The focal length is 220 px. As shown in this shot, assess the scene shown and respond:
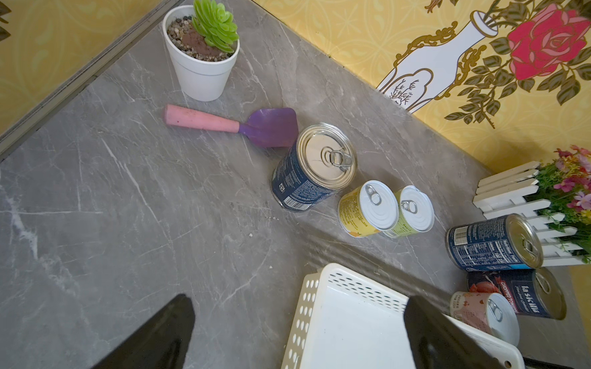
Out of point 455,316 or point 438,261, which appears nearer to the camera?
point 455,316

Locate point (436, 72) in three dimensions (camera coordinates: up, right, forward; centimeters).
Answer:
(23.8, 32.0, 50.1)

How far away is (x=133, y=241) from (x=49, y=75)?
0.25m

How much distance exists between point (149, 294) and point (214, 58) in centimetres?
28.3

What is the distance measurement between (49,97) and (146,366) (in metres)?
0.42

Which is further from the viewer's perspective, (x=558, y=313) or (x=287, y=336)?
(x=558, y=313)

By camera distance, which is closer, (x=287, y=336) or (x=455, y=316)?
(x=287, y=336)

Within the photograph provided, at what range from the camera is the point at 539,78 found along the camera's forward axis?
1.480ft

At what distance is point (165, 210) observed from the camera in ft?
0.94

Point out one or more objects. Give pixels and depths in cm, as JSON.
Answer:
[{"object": "pink-handled purple trowel", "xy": [230, 126], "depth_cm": 34.0}]

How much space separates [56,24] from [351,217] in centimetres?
46.6

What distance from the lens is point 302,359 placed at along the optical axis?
9.21 inches

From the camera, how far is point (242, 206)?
32.5 cm

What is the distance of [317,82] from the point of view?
47.4 centimetres

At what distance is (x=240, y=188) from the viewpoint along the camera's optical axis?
1.091ft

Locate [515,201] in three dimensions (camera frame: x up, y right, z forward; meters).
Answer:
(-0.034, 0.482, 0.488)

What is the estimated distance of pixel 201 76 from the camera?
0.30 m

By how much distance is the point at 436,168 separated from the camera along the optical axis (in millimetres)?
537
